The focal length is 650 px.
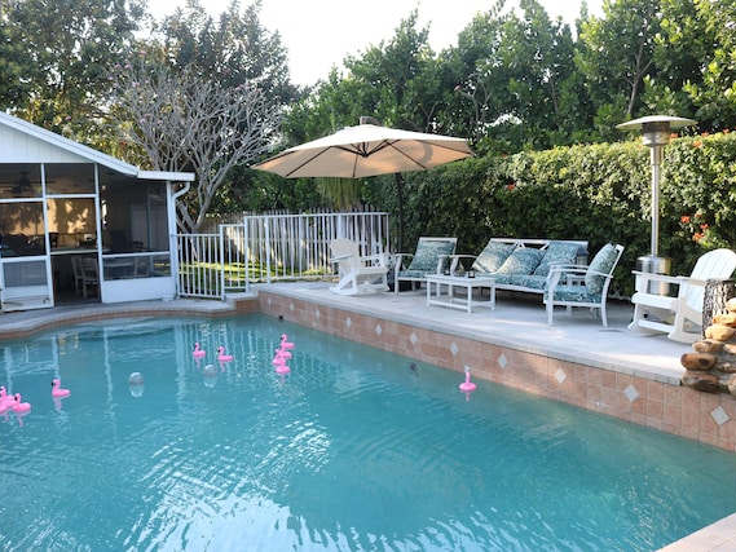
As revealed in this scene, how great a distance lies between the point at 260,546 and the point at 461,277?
528 centimetres

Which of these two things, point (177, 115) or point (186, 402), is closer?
point (186, 402)

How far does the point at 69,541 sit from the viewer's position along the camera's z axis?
11.1 ft

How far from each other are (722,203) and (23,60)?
1710 cm

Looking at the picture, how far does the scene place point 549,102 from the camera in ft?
41.6

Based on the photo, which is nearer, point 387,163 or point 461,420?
point 461,420

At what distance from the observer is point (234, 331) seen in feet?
31.5

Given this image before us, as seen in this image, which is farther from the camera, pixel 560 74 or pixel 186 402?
pixel 560 74

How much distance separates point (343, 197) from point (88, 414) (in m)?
8.41

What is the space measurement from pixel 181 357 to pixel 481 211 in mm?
4892

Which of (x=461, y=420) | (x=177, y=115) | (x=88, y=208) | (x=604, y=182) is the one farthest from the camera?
(x=177, y=115)

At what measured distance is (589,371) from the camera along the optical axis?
5.22 metres

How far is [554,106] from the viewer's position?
12666 millimetres

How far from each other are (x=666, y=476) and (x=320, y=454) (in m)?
2.24

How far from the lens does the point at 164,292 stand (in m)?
12.0

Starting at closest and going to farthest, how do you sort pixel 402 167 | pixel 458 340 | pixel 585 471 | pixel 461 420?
pixel 585 471 → pixel 461 420 → pixel 458 340 → pixel 402 167

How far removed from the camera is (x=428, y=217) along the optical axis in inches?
432

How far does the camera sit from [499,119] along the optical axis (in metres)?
13.9

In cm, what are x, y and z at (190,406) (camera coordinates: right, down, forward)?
(-159, 117, 580)

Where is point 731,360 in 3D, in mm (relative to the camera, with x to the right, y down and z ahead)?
(2435, 563, 4383)

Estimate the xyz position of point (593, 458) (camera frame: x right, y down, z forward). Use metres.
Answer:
(1.51, 1.22, 4.36)

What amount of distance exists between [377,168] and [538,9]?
5.27 m

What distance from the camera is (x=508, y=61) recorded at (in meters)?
12.7
